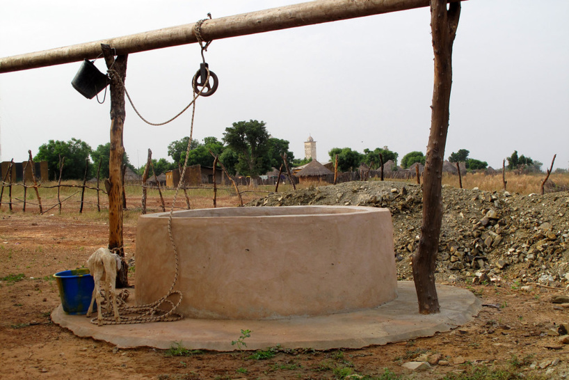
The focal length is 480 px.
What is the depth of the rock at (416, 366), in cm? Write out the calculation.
Opposite edges: (401, 366), (430, 366)
Physical size ≈ 18.5 cm
Size in pixels = 430 - 401 = 29 px
Distance from the camera = focal length * physical size / size in pixels = 480 * 18.5 / 29 = 306.2 cm
